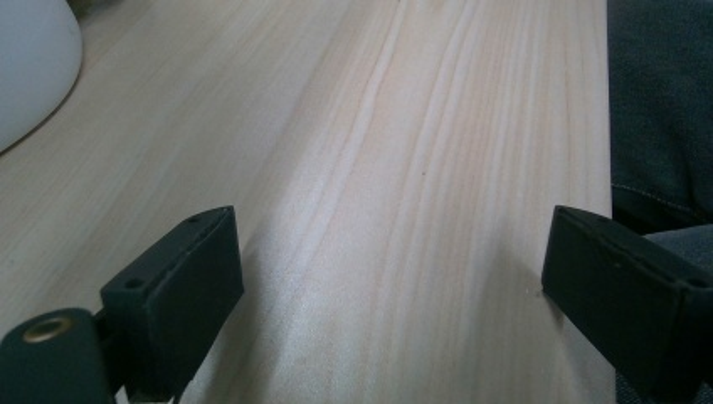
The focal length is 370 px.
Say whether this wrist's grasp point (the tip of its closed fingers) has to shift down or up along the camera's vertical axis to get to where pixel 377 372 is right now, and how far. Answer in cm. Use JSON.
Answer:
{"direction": "down", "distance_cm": 3.7}

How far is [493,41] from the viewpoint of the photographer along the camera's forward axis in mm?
157

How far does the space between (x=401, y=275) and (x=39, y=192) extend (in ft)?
0.385

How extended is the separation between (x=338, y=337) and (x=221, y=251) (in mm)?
41

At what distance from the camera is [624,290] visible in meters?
0.067

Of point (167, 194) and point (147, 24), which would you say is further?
point (147, 24)

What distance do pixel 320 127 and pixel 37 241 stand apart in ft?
0.308

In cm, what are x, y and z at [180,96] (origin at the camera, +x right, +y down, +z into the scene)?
(-6.6, -4.0, 13.7)

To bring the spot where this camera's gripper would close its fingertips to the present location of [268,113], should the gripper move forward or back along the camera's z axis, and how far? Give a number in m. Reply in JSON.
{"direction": "forward", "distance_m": 0.021}

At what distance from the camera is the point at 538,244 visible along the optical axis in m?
0.114

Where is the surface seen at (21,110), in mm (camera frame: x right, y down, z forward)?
(-110, -30, 118)

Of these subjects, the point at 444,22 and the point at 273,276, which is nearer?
the point at 273,276

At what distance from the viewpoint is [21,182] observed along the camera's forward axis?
0.384 ft

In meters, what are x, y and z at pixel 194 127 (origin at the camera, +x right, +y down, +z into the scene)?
(-0.058, -0.027, 0.131)

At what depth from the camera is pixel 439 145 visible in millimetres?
130

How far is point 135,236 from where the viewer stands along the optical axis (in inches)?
4.33

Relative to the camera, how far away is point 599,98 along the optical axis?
14.5 cm

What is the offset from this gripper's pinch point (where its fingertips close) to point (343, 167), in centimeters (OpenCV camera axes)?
(-1.4, -1.9, 1.1)

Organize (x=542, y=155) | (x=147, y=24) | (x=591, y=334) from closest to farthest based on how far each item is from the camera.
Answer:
(x=591, y=334)
(x=542, y=155)
(x=147, y=24)

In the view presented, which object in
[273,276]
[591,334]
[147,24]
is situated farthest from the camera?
[147,24]

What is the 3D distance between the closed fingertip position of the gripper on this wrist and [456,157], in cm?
3.7

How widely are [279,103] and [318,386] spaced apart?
0.097 m

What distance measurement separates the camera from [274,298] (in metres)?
0.103

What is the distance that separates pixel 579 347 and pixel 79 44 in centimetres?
20.2

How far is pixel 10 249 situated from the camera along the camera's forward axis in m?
0.106

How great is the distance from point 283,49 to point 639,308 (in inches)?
5.67

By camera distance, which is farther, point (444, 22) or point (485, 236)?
point (444, 22)
